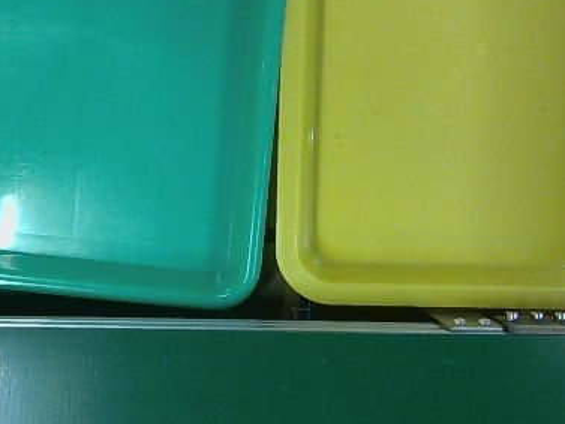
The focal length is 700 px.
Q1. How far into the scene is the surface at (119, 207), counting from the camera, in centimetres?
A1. 46 cm.

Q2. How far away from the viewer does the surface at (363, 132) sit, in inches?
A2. 18 in.

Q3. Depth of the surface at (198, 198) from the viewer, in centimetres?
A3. 46 cm.

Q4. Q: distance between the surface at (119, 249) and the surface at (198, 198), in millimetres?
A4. 64 mm.

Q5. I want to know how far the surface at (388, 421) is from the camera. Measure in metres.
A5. 0.41 m.

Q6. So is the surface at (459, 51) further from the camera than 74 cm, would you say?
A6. No.

